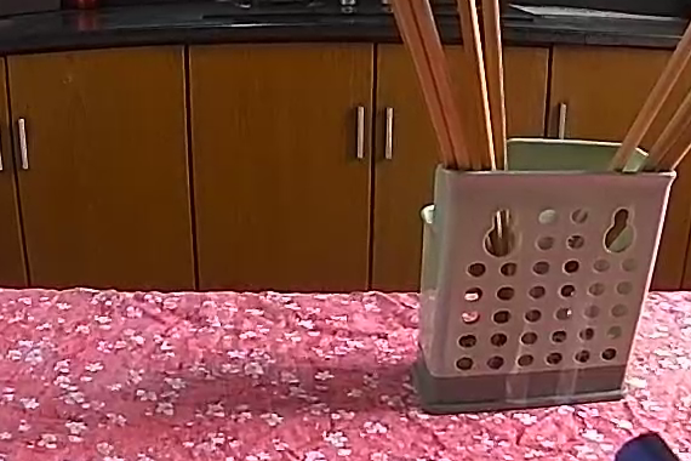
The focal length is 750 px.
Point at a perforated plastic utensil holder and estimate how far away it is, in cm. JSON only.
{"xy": [542, 250], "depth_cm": 37.9}
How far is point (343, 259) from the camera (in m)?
1.63
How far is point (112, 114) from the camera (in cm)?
147.9
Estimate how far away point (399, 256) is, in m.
1.63
